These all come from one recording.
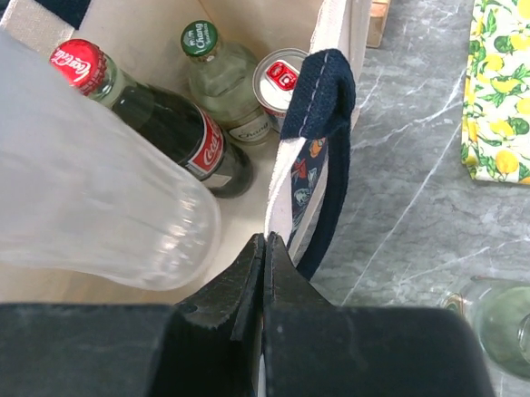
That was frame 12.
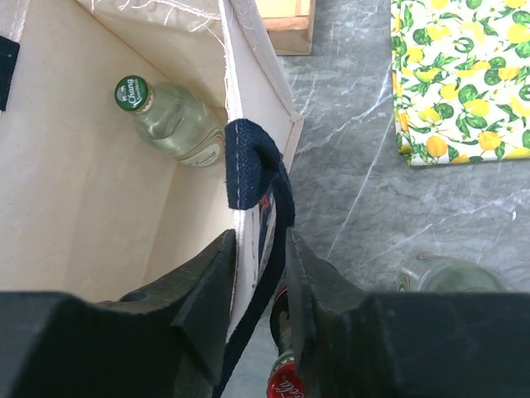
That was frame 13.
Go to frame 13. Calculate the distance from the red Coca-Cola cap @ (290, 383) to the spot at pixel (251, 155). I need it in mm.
98
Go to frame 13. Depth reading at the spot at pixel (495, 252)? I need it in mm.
341
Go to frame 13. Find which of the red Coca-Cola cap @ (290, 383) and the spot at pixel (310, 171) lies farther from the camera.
spot at pixel (310, 171)
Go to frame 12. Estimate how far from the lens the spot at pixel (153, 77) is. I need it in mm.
267
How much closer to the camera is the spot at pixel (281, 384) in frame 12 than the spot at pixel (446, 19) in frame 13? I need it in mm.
330
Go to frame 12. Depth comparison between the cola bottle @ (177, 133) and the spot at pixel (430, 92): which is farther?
spot at pixel (430, 92)
